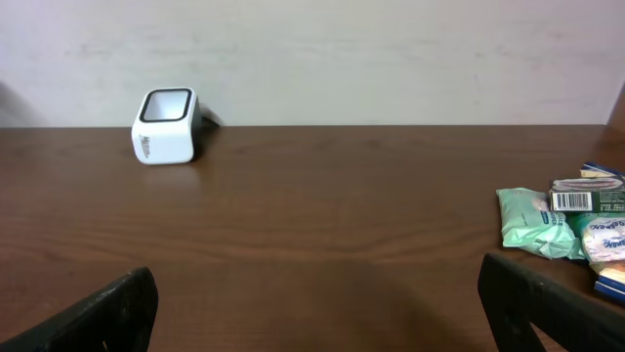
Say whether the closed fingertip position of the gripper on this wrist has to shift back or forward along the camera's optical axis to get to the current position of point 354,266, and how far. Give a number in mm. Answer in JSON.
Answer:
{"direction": "forward", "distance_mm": 222}

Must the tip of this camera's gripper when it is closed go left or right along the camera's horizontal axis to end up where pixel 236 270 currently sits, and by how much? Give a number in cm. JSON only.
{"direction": "left", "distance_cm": 7.2}

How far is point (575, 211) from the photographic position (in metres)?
0.322

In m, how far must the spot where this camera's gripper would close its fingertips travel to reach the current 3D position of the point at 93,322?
0.054

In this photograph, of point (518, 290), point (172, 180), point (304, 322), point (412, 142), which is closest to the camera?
point (518, 290)

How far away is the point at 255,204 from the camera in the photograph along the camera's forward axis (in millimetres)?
405

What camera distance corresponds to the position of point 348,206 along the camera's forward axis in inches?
15.70

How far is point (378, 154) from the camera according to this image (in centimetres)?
51.4

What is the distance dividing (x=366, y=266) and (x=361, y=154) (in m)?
0.235

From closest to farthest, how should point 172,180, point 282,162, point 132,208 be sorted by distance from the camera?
point 132,208
point 172,180
point 282,162

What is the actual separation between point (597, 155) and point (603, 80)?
0.151 metres

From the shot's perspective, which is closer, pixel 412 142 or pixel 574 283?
pixel 574 283

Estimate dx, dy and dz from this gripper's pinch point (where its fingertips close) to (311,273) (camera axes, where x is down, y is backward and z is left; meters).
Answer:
(0.062, -0.216, -0.002)

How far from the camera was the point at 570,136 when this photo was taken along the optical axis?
1.803 ft

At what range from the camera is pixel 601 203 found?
31.2cm

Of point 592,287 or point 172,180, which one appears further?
point 172,180

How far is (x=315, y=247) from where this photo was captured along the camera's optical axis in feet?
1.113

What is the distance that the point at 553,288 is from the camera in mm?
68

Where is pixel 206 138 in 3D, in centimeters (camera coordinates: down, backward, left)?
(-6.6, -57.2, 18.6)

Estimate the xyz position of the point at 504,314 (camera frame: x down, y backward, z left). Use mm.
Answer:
(36, -82, -51)

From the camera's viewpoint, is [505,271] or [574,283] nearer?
[505,271]

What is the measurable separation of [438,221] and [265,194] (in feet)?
0.721

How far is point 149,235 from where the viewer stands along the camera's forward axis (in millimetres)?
357

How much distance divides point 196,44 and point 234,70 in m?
0.072

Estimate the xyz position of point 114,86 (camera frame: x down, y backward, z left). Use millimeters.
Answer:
(-157, -559, 347)

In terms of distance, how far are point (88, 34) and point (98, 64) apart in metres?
0.047

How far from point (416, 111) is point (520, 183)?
214 mm
